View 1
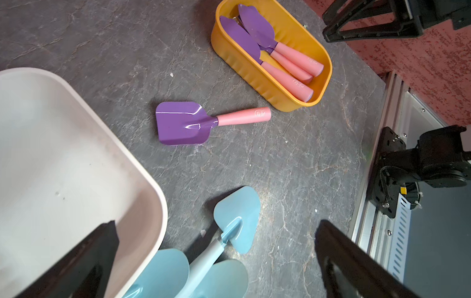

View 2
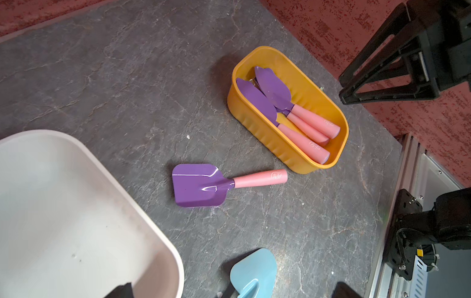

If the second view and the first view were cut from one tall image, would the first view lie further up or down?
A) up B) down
B) down
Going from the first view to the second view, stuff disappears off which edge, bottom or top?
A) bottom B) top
A) bottom
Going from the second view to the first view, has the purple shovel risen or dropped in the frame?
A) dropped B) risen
B) risen
